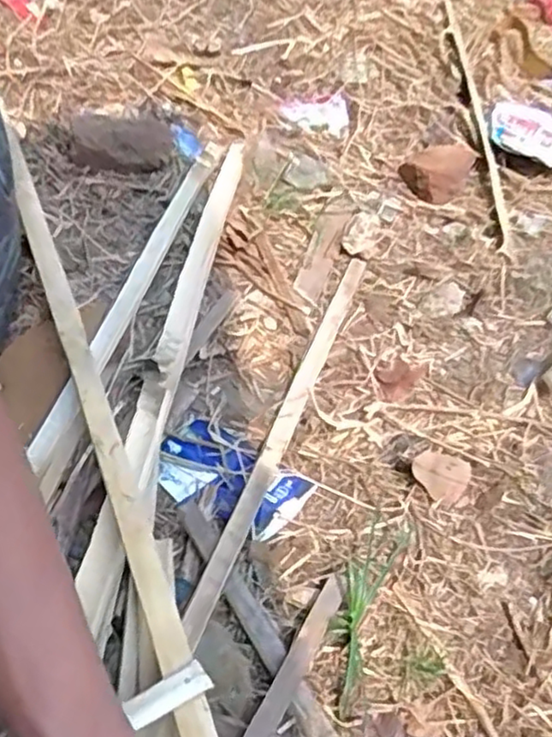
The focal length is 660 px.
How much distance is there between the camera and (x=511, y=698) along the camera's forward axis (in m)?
0.469

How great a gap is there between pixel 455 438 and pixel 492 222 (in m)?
0.319

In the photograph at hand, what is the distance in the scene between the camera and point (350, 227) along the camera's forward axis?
77.7 cm

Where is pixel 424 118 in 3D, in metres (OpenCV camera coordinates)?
(0.189, -0.315, 0.947)

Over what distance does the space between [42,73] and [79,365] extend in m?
0.492

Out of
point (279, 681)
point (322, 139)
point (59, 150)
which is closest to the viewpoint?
point (279, 681)

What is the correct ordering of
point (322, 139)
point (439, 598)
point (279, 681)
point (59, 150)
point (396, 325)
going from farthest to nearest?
1. point (322, 139)
2. point (59, 150)
3. point (396, 325)
4. point (439, 598)
5. point (279, 681)

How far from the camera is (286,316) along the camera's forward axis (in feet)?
2.329

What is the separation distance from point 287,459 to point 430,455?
0.124 m

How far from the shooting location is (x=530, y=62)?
1035mm

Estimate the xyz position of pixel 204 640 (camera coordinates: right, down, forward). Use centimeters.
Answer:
(-5.2, 20.2, 46.5)

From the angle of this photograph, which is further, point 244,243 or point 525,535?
point 244,243

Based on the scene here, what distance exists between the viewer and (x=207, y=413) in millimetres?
624

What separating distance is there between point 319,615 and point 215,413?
8.67 inches

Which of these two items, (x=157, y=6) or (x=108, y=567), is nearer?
(x=108, y=567)

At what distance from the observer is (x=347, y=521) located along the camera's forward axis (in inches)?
22.03

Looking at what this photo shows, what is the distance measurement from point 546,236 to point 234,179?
369 millimetres

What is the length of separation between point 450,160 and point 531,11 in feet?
1.452

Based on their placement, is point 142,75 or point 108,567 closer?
point 108,567

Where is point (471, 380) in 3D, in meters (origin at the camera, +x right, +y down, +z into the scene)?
(0.193, 0.016, 0.679)

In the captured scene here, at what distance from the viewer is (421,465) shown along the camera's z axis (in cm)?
57.1

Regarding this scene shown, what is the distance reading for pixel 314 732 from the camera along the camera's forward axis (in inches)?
17.38

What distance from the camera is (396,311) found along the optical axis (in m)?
0.735
